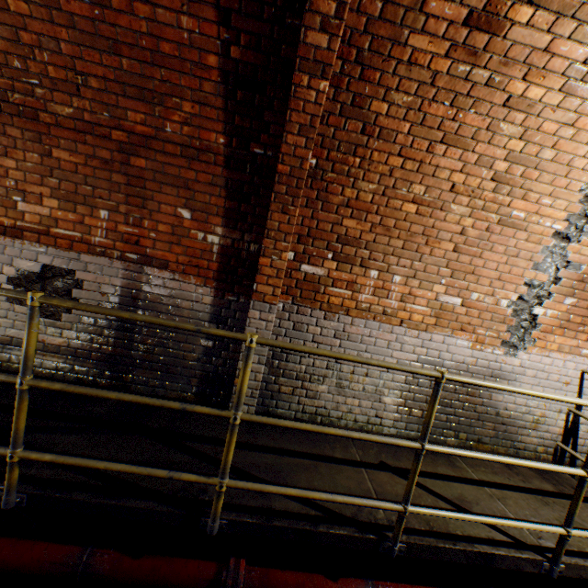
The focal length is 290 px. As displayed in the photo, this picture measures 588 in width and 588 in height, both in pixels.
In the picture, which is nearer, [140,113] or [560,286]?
[140,113]

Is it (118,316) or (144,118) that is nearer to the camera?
(118,316)

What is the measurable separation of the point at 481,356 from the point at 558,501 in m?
1.48

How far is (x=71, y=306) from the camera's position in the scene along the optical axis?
168 centimetres

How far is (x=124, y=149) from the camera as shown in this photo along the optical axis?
274 centimetres

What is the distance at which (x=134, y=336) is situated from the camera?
10.3 feet

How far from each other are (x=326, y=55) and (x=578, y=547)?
424 centimetres

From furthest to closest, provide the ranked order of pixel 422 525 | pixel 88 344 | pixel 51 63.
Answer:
pixel 88 344, pixel 51 63, pixel 422 525

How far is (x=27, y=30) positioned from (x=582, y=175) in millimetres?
4851

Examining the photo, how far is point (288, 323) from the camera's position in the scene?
3225 mm

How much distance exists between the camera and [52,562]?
1908 millimetres

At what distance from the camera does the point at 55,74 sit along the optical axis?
246 cm

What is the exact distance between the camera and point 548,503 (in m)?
2.85

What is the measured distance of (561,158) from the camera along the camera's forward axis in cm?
262

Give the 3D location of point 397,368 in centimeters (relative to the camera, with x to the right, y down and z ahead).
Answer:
(66, 48, 187)

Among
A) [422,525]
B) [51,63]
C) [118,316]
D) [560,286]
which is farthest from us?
[560,286]

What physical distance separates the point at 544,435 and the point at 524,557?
81.0 inches

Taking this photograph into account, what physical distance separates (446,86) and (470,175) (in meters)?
0.84

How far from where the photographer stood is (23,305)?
9.68 ft

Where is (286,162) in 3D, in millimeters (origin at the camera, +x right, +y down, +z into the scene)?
(-68, -1155, 2576)

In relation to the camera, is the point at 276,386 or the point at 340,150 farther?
the point at 276,386

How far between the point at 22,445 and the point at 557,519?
4.24m

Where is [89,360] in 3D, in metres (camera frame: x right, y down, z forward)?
(-2.18, 0.71, 3.13)
